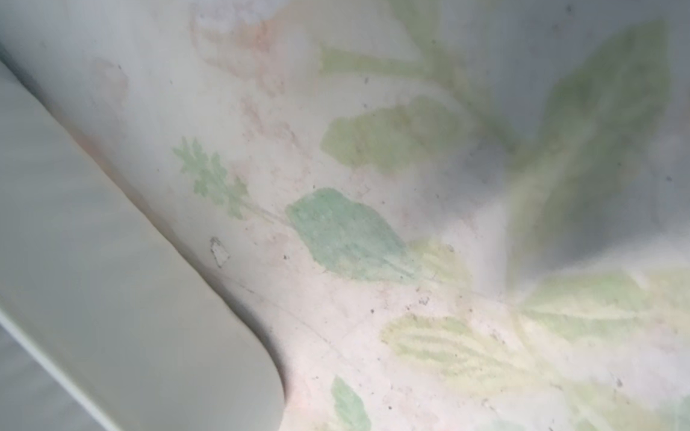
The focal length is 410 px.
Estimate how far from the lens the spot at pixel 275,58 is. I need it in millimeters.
Maybe 138 mm.
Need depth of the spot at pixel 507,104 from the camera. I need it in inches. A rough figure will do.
It's roughly 4 in from the lens.
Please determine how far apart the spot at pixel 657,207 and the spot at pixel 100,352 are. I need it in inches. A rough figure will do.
I get 7 in.
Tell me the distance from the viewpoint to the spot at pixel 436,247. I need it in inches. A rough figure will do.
5 in from the camera.
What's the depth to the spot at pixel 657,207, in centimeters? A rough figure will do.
The depth is 9 cm.
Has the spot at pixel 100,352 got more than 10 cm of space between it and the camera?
Yes.
